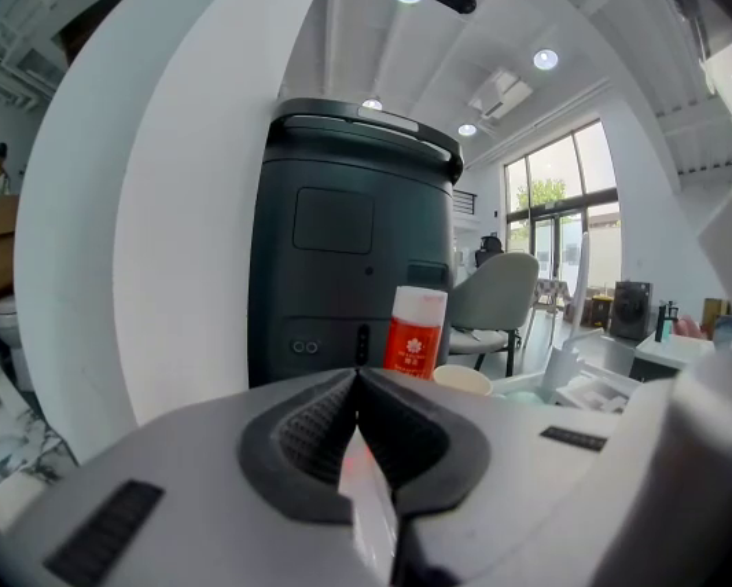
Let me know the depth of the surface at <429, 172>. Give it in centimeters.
42.9 cm.
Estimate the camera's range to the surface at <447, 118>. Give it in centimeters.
456.3 cm.
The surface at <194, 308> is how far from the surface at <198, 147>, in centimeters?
14.5 cm.
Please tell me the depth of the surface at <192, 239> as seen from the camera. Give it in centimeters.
14.4 cm.
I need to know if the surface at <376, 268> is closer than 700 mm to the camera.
Yes.
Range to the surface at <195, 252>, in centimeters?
15.1 cm.
